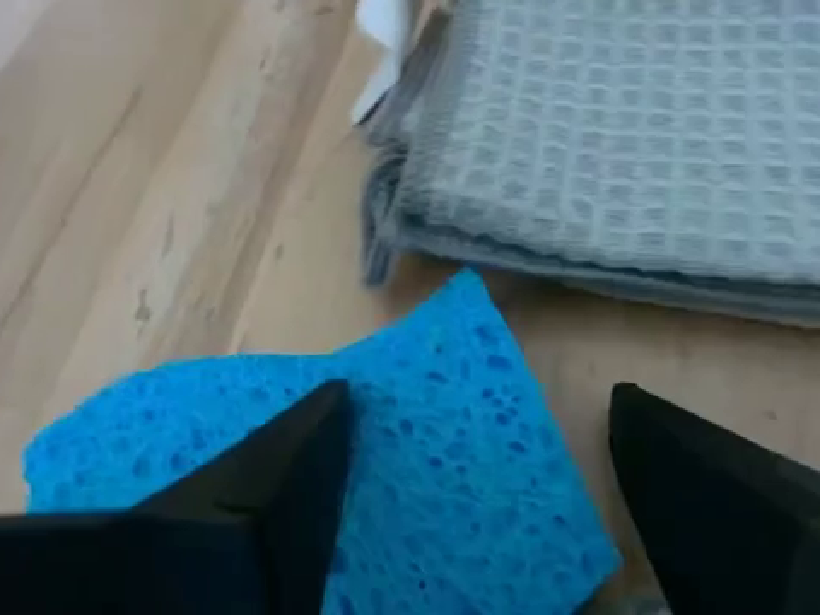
Suppose the picture is rotated 270 degrees counterclockwise. Is the grey cloth at 702,154 then in the bottom or top half? Bottom
Is it true that the part of the grey cloth at 702,154 is anywhere but the left half of the image? Yes
